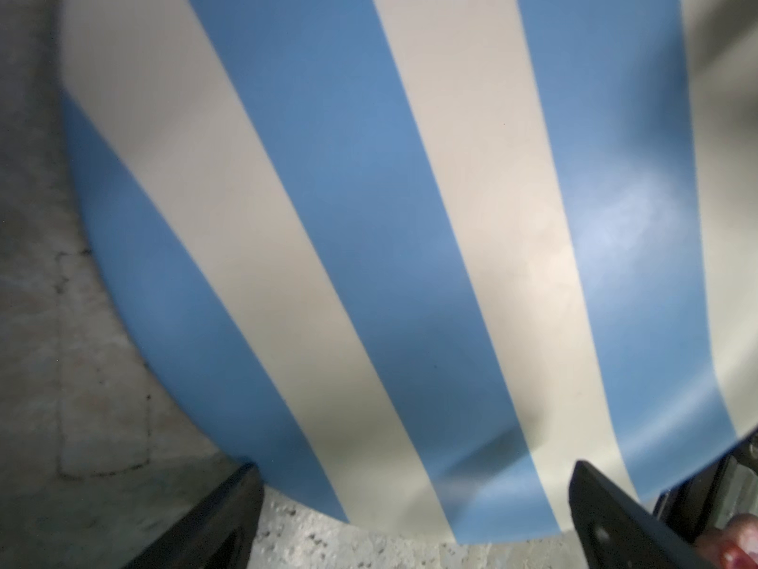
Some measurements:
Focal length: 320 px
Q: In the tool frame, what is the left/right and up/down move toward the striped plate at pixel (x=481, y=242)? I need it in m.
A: 0.017 to the right, then 0.062 up
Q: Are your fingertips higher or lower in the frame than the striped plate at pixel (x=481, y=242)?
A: lower
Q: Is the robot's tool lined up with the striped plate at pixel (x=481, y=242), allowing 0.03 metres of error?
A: no
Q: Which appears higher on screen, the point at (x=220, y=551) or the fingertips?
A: the fingertips
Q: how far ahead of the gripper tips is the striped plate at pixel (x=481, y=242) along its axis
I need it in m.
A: 0.016
